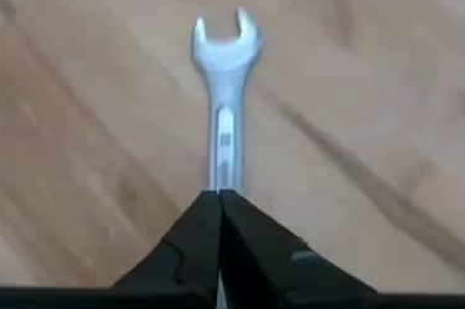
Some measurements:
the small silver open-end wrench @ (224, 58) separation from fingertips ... 5.8 centimeters
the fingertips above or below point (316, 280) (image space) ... above
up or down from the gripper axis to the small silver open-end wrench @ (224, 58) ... up
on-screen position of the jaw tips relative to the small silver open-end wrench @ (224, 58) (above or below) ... below
